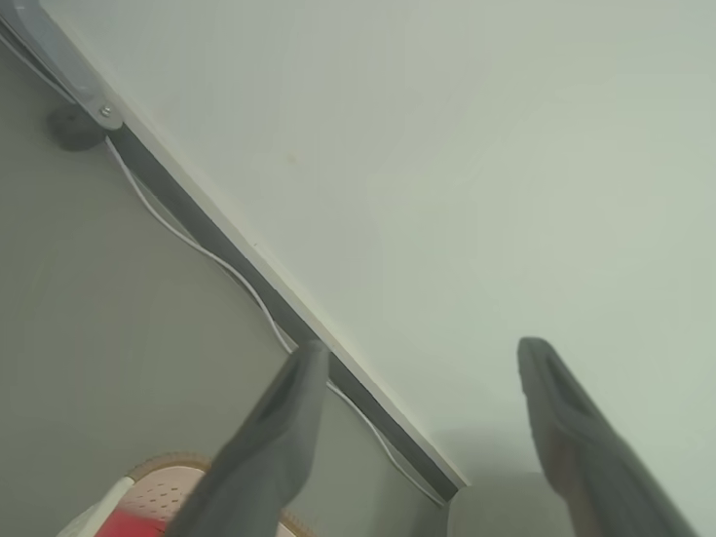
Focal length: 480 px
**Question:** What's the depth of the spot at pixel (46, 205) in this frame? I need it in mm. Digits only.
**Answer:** 618

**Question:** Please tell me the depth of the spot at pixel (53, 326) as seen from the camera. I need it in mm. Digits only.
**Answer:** 547

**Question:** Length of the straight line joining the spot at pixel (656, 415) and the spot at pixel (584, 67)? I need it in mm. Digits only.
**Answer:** 566

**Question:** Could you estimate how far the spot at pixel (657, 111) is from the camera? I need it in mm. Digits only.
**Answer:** 530

